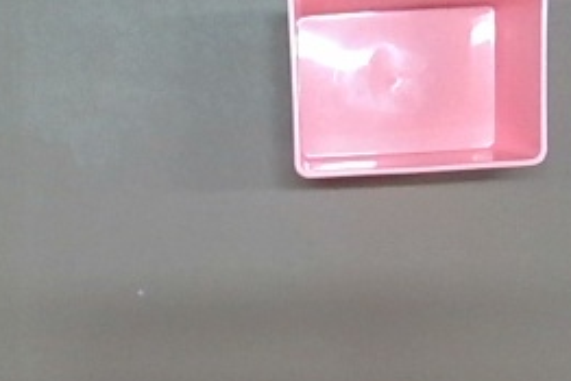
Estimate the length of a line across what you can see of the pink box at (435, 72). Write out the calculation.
Physical size ≈ 15.4 cm
Endpoints: (291, 80), (546, 66)
Size in pixels = √((546 − 291)² + (80 − 66)²) = 255 px
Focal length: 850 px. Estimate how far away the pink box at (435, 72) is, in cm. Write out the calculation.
Depth = focal length × physical size ÷ size in pixels = 850 × 15.4 ÷ 255 = 51.3 cm
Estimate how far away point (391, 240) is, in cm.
56.1
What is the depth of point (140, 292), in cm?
56.7
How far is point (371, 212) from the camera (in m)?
0.557
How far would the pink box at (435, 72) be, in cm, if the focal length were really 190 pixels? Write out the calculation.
Depth = focal length × physical size ÷ size in pixels = 190 × 15.4 ÷ 255 = 11.5 cm
